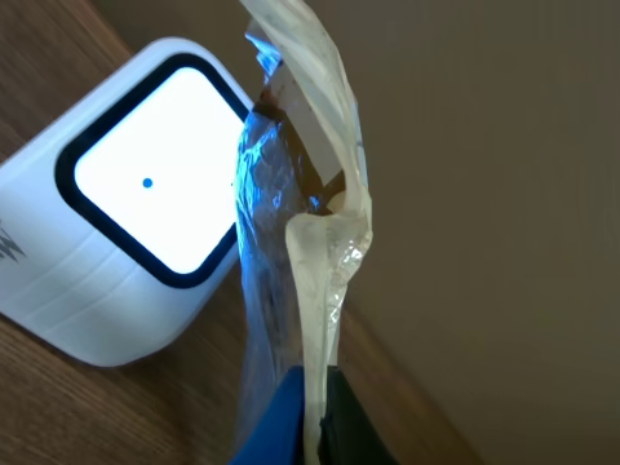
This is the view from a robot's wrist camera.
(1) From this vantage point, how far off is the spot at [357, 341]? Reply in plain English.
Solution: It's about 382 mm away.
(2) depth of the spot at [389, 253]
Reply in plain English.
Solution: The camera is 331 mm from the spot at [389, 253].
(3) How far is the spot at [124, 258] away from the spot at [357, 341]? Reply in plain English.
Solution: My estimate is 265 mm.
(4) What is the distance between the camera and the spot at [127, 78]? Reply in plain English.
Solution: It's roughly 161 mm from the lens.
